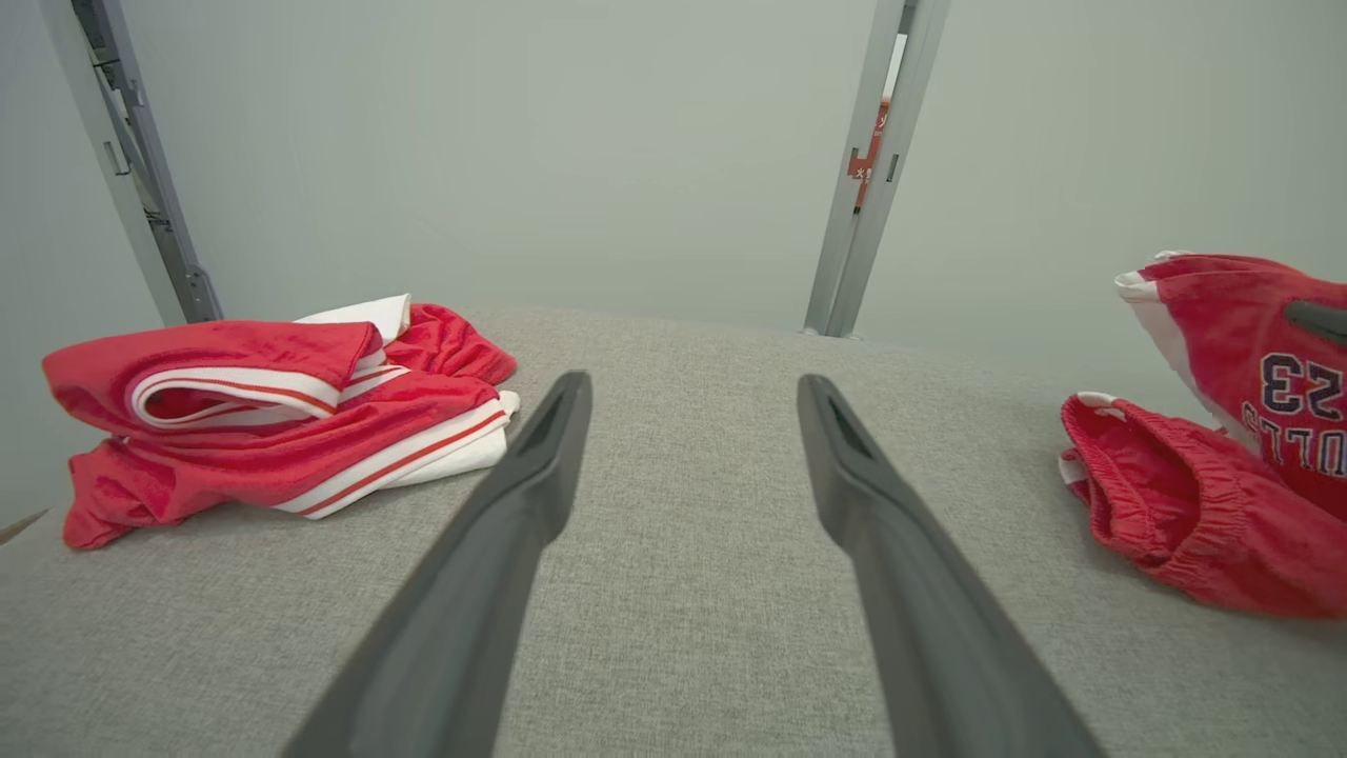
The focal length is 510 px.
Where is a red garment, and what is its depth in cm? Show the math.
Position in the image: (264, 414)
Endpoints: (272, 323), (297, 512)
Apparent size = sqrt((297 - 272)^2 + (512 - 323)^2) = 191 px
Real size: about 9.3 cm
Depth = focal length * real size / apparent size = 510 * 9.3 / 191 = 24.8 cm
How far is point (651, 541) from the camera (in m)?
0.244
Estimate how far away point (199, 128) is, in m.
0.678
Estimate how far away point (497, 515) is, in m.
0.073
